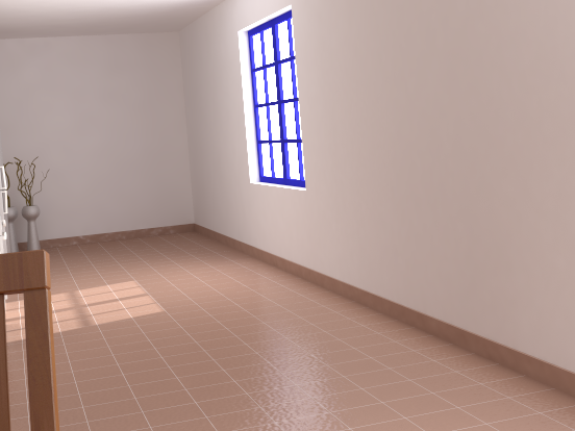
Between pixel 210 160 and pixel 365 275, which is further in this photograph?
pixel 210 160

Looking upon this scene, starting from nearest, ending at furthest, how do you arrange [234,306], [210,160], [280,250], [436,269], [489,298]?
1. [489,298]
2. [436,269]
3. [234,306]
4. [280,250]
5. [210,160]

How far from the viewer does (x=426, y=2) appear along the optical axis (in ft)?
15.6

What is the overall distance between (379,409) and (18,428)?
5.14 feet

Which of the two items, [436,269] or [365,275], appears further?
[365,275]

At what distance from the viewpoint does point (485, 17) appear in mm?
4186

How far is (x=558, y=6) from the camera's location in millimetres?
3620

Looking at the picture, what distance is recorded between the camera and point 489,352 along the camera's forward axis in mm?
4523

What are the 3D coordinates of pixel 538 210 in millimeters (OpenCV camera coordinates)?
(1083, -20, 3959)

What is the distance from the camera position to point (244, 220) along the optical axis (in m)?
9.12

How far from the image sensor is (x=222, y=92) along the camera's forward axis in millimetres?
9478

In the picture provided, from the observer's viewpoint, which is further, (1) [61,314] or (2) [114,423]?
(1) [61,314]

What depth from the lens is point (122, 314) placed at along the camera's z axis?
653 cm

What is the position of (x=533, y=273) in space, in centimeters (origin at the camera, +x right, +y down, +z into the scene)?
(109, 25, 406)

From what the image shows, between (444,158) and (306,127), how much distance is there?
7.50 feet

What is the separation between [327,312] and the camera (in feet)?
19.6

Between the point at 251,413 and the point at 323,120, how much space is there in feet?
9.71

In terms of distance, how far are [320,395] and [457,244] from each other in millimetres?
1108

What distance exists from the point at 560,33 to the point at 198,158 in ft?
25.3

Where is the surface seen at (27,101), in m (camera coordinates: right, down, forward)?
(-3.06, -1.35, 10.99)

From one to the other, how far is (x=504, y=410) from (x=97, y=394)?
1.96 meters

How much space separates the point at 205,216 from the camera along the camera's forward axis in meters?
10.9

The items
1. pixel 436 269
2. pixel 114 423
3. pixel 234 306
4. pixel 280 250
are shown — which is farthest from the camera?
pixel 280 250
